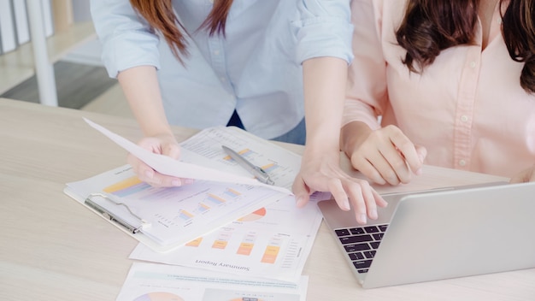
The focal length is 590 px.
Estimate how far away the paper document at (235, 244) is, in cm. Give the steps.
Opposite edges: (129, 257), (328, 195)
Real size across the line of sight ≈ 27.2 cm
Size in the image = √((328 - 129)² + (257 - 195)²) = 208 px
Distance = focal length · real size / size in the image = 590 · 27.2 / 208 = 77.2 cm
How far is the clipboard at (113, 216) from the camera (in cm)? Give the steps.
Opposite edges: (65, 188), (165, 252)
Real size across the line of sight ≈ 16.4 cm
Size in the image = √((165 - 65)² + (252 - 188)²) = 119 px
Distance = focal length · real size / size in the image = 590 · 16.4 / 119 = 81.3 cm
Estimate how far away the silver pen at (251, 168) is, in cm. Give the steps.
Opposite edges: (223, 145), (273, 185)
Real size across the line of sight ≈ 10.4 cm
Size in the image = √((273 - 223)² + (185 - 145)²) = 64 px
Distance = focal length · real size / size in the image = 590 · 10.4 / 64 = 95.9 cm
